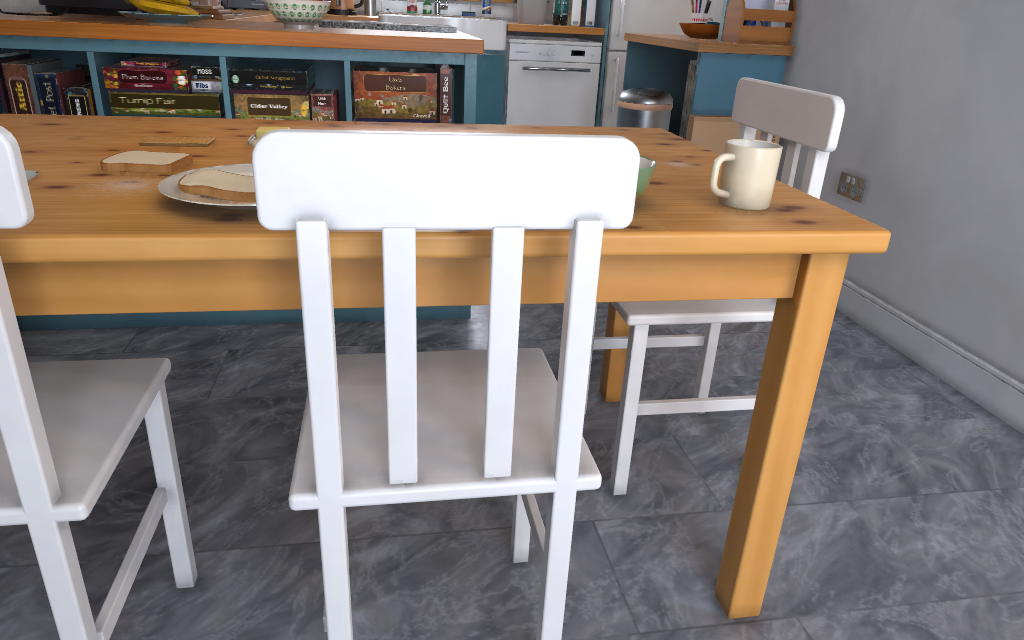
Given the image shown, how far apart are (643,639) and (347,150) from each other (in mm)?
995

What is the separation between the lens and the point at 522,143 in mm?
750

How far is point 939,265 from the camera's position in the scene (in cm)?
225.6

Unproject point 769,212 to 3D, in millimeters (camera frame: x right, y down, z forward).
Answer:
(384, -160, 1059)

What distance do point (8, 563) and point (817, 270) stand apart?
1534 mm

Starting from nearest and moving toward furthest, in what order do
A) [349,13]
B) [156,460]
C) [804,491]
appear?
[156,460], [804,491], [349,13]

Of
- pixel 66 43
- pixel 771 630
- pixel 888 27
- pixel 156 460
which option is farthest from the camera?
pixel 888 27

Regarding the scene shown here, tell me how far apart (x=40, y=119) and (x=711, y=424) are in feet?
5.73

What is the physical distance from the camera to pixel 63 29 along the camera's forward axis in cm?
192.8

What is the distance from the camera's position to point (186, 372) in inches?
81.04

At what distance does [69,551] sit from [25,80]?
168.6cm

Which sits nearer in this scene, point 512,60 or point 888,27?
point 888,27

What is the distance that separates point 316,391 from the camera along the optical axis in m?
0.81

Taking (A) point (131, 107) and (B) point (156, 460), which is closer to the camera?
(B) point (156, 460)

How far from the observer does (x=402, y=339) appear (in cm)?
81.4

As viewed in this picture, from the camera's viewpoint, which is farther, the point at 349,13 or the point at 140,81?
the point at 349,13

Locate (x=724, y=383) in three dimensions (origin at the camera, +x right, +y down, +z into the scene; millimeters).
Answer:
(644, 193, 2152)

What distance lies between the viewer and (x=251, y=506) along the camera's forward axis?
5.029 feet

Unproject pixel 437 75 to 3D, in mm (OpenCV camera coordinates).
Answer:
(-238, -780, 2264)

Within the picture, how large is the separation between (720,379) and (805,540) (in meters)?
0.72

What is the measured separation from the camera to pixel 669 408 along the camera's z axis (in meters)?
1.57

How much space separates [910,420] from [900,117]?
42.13 inches

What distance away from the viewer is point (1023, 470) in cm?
179.8
